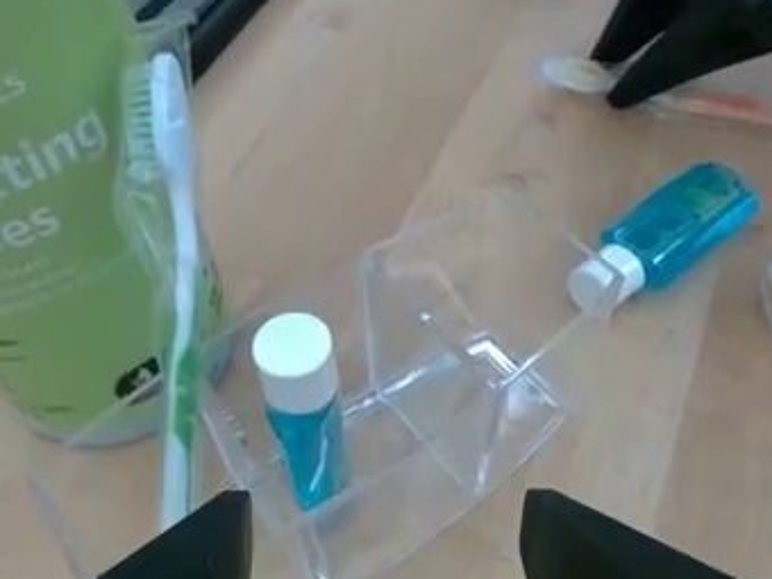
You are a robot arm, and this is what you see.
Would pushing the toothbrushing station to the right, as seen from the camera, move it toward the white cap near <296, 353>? no
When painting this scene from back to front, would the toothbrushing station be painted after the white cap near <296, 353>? no
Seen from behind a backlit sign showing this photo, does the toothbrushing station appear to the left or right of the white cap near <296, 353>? left
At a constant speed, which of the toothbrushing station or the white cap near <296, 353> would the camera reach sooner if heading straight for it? the white cap
